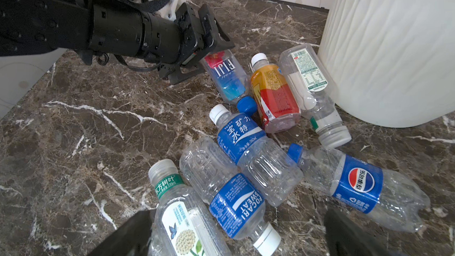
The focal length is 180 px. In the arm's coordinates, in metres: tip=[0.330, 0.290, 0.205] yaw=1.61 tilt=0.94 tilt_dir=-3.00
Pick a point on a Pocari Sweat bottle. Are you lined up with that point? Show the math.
Pocari Sweat bottle: pixel (237, 204)
Where the gripper would land if it went straight down: (251, 216)
Offset right in the image ~ -0.016 m
Offset up in the image ~ 0.011 m
Image right, in the arm's axes = (cos(yaw), sin(yaw)) = (cos(1.61), sin(1.61)) = (-0.039, 0.999)
Image up, in the arm's axes = (-sin(yaw), cos(yaw)) = (-0.999, -0.039)
Move = offset right * image right + offset up * image up = -0.016 * (-0.039, 0.999) + 0.011 * (-0.999, -0.039) = (-0.010, -0.016) m
New position = tip + move = (0.330, 0.290) + (-0.010, -0.016) = (0.320, 0.274) m
Distance to move = sqrt((-0.010)**2 + (-0.016)**2) = 0.019 m
Lined up (within 0.02 m)? 0.019 < 0.02, so yes
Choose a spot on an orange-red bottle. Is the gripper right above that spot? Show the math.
Orange-red bottle: pixel (275, 94)
Where the gripper would land if it went straight down: (251, 216)
Offset right in the image ~ 0.044 m
Offset up in the image ~ 0.152 m
Image right, in the arm's axes = (cos(yaw), sin(yaw)) = (cos(1.61), sin(1.61)) = (-0.039, 0.999)
Image up, in the arm's axes = (-sin(yaw), cos(yaw)) = (-0.999, -0.039)
Move = offset right * image right + offset up * image up = 0.044 * (-0.039, 0.999) + 0.152 * (-0.999, -0.039) = (-0.154, 0.038) m
New position = tip + move = (0.330, 0.290) + (-0.154, 0.038) = (0.176, 0.328) m
Distance to move = sqrt((-0.154)**2 + 0.038**2) = 0.159 m
Lined up (within 0.02 m)? 0.159 >= 0.02, so no
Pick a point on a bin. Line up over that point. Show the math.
Bin: pixel (412, 40)
Where the gripper would land if it went straight down: (251, 216)
Offset right in the image ~ 0.159 m
Offset up in the image ~ 0.132 m
Image right, in the arm's axes = (cos(yaw), sin(yaw)) = (cos(1.61), sin(1.61)) = (-0.039, 0.999)
Image up, in the arm's axes = (-sin(yaw), cos(yaw)) = (-0.999, -0.039)
Move = offset right * image right + offset up * image up = 0.159 * (-0.039, 0.999) + 0.132 * (-0.999, -0.039) = (-0.138, 0.154) m
New position = tip + move = (0.330, 0.290) + (-0.138, 0.154) = (0.192, 0.444) m
Distance to move = sqrt((-0.138)**2 + 0.154**2) = 0.207 m
Lined up to begin with (within 0.02 m)? 0.207 >= 0.02, so no
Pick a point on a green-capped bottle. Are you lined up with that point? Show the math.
Green-capped bottle: pixel (187, 224)
Where the gripper would land if it went straight down: (251, 216)
Offset right in the image ~ -0.076 m
Offset up in the image ~ -0.008 m
Image right, in the arm's axes = (cos(yaw), sin(yaw)) = (cos(1.61), sin(1.61)) = (-0.039, 0.999)
Image up, in the arm's axes = (-sin(yaw), cos(yaw)) = (-0.999, -0.039)
Move = offset right * image right + offset up * image up = -0.076 * (-0.039, 0.999) + (-0.008) * (-0.999, -0.039) = (0.011, -0.076) m
New position = tip + move = (0.330, 0.290) + (0.011, -0.076) = (0.341, 0.214) m
Distance to move = sqrt(0.011**2 + (-0.076)**2) = 0.077 m
Lined up (within 0.02 m)? 0.077 >= 0.02, so no
